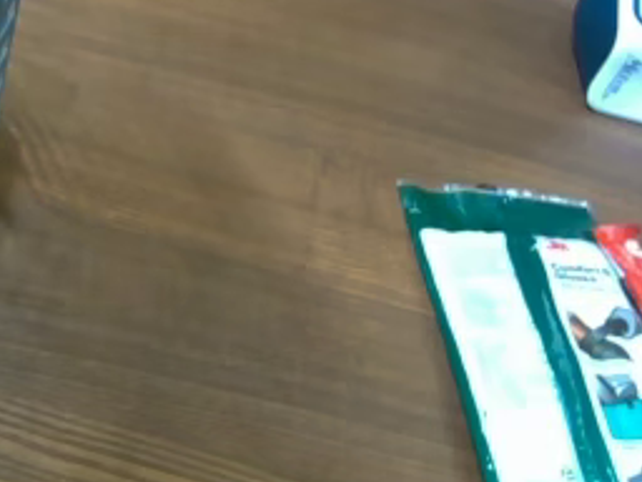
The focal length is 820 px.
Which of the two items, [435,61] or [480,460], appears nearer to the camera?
[480,460]

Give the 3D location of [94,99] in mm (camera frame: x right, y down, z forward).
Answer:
(-144, -90, 501)

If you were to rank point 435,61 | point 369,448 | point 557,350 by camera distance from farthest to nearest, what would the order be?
1. point 435,61
2. point 557,350
3. point 369,448

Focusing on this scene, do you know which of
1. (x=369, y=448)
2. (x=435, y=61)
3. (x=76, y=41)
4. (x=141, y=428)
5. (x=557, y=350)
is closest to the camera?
(x=141, y=428)

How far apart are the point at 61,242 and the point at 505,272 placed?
0.263m

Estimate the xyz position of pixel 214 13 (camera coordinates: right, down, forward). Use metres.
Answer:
(-0.078, -0.165, 0.589)

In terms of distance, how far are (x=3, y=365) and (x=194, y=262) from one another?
123 millimetres

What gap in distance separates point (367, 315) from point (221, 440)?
0.392ft

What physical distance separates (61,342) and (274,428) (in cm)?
11.5

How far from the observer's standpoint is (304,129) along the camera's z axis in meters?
0.548

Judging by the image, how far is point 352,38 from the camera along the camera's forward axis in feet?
2.044

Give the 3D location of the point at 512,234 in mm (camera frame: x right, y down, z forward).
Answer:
(115, -4, 540)

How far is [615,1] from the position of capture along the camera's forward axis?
0.643 meters

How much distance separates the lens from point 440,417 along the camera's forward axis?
17.71 inches

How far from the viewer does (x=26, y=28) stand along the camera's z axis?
518 mm

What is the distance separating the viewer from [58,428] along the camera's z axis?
0.369 m

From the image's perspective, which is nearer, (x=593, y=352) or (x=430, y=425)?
(x=430, y=425)

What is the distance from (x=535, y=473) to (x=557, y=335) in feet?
0.294

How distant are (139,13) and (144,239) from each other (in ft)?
0.647

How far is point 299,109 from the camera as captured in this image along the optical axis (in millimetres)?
558

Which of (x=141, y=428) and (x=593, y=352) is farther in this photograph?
(x=593, y=352)

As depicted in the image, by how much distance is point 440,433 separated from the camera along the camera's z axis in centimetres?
44.4

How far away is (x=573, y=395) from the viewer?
0.473 metres
